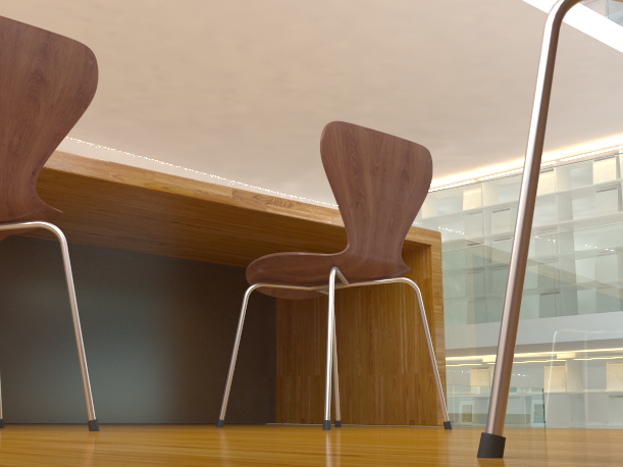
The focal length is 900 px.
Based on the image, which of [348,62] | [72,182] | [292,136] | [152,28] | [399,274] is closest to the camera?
[72,182]

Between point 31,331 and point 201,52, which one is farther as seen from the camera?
point 201,52

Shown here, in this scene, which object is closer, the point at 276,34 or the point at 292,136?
the point at 276,34

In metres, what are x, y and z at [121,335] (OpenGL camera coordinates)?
(-0.61, -0.33, -2.86)

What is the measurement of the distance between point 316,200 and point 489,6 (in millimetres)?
5288

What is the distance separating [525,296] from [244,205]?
0.95 meters

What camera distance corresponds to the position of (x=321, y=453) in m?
0.68

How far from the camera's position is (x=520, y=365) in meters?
2.74

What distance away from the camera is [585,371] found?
103 inches

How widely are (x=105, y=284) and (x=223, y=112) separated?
5.98 meters

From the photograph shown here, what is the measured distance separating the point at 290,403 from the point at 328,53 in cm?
466

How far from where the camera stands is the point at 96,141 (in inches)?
367

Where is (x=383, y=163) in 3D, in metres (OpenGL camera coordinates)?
(0.17, 0.16, -2.15)

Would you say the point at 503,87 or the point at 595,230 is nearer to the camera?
the point at 595,230

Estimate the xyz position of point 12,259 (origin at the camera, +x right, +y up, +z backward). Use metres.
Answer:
(-0.89, -0.08, -2.63)

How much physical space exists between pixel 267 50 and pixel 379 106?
1.47 m

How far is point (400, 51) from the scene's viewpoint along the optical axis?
24.0ft

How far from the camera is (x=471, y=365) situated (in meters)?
2.85

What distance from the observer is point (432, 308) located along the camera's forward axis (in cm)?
283

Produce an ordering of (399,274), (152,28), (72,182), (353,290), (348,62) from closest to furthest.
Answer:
1. (72,182)
2. (399,274)
3. (353,290)
4. (152,28)
5. (348,62)

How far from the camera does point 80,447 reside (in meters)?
0.75

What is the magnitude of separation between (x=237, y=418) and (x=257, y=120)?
237 inches

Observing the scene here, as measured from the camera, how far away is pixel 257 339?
326 cm
